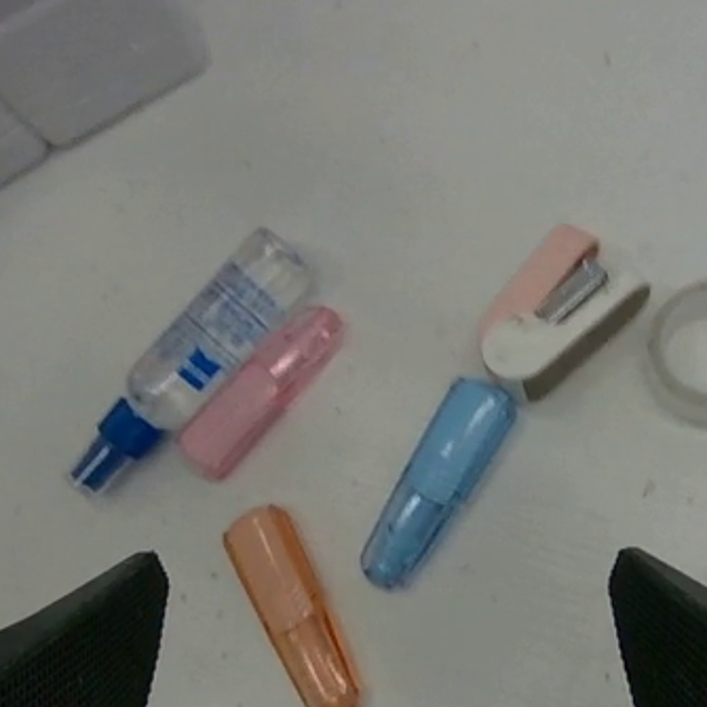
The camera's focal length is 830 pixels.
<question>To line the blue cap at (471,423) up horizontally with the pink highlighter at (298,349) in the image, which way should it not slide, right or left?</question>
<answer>Right</answer>
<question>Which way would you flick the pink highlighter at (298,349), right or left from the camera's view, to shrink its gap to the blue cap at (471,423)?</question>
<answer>Right</answer>
